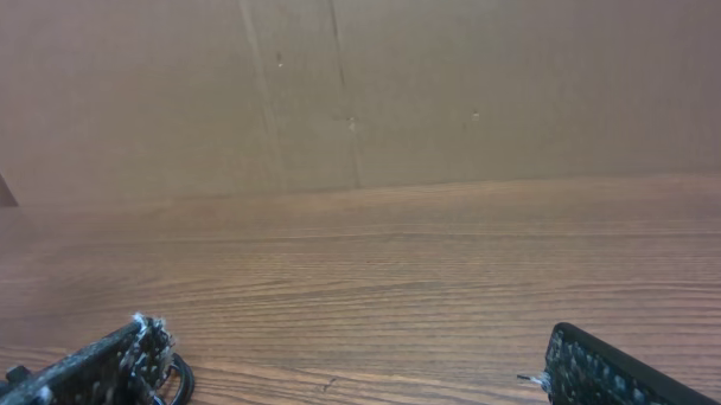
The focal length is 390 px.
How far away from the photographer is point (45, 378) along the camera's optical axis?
0.205 ft

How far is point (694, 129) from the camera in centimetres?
51.3

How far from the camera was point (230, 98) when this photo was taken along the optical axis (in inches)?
25.61

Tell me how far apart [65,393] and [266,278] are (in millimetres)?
407

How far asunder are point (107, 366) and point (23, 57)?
91.8 cm

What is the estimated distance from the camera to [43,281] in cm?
53.9

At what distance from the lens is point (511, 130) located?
0.568 metres

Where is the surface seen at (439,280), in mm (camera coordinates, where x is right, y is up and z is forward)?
(83, -82, 405)

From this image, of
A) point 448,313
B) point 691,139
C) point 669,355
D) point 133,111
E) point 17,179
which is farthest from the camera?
point 17,179

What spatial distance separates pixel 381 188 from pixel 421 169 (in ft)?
0.241

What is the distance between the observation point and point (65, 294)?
0.499 meters

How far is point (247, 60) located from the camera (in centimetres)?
61.5

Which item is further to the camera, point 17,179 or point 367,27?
point 17,179

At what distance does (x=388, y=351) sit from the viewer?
1.083ft

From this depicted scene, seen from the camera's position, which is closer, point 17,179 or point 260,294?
point 260,294

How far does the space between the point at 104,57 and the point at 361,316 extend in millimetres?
655

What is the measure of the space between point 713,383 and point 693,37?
42.7 cm

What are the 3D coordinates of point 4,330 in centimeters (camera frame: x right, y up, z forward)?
(-41.6, -15.0, 44.7)

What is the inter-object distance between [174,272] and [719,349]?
21.89 inches

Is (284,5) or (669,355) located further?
(284,5)

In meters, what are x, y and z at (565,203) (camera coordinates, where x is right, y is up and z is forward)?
(0.272, -0.001, 0.507)

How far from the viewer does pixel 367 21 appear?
55.0 centimetres

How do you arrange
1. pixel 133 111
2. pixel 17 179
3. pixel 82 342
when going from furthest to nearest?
pixel 17 179 → pixel 133 111 → pixel 82 342
